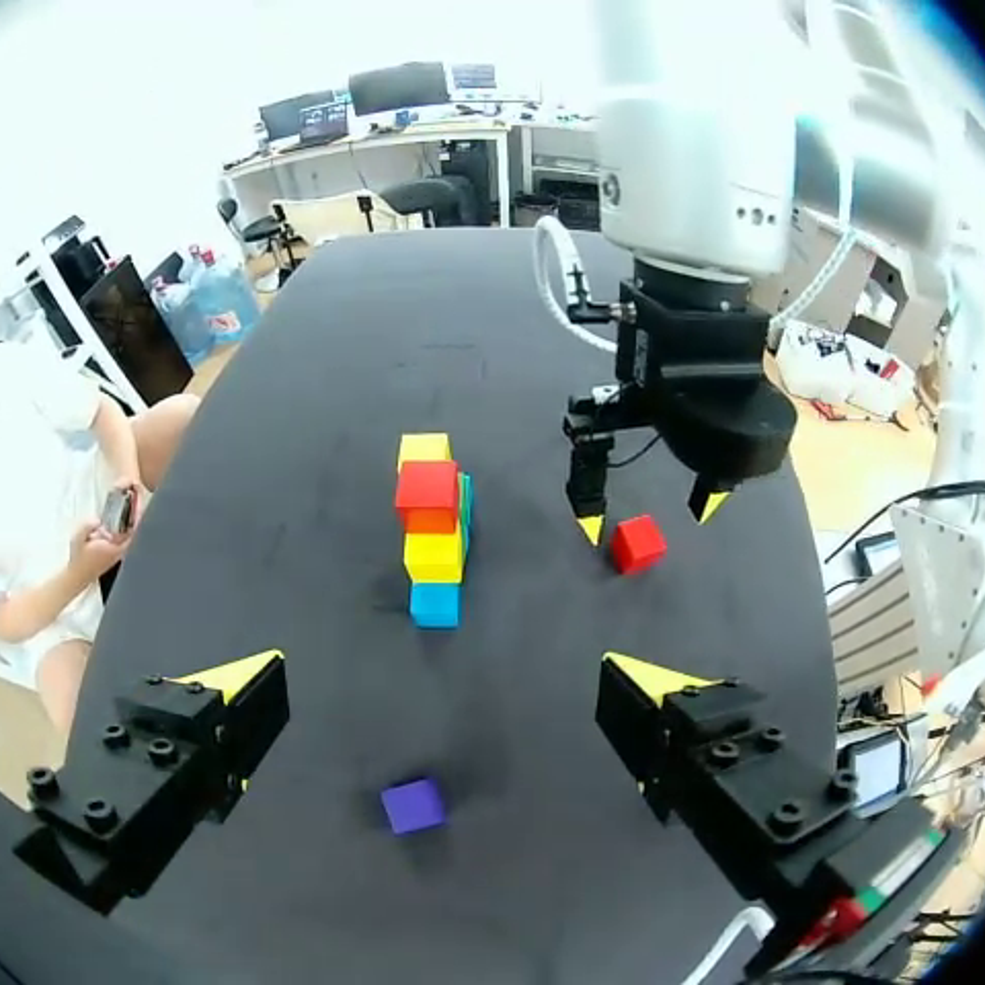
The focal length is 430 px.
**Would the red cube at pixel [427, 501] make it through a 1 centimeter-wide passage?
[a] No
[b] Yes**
[a] No

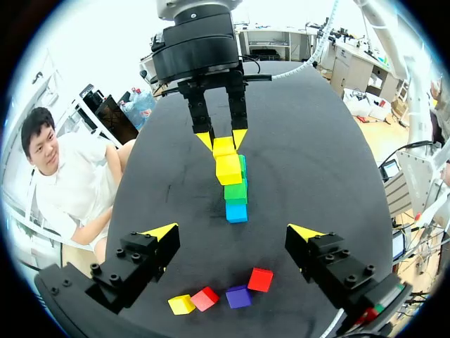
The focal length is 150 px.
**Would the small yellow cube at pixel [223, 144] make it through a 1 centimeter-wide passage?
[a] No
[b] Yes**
[a] No

